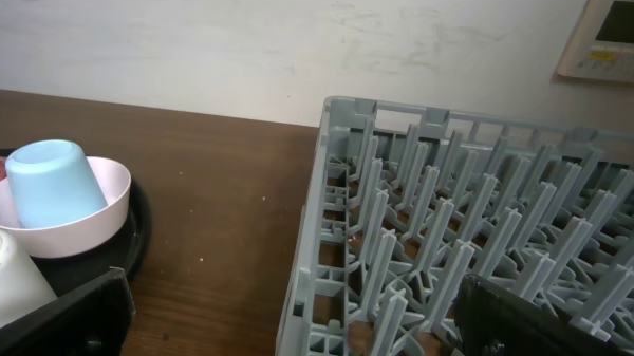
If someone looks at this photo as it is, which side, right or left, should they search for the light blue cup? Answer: left
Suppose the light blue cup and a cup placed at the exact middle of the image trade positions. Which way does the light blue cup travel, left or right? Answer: right
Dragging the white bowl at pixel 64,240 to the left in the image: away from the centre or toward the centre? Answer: away from the centre
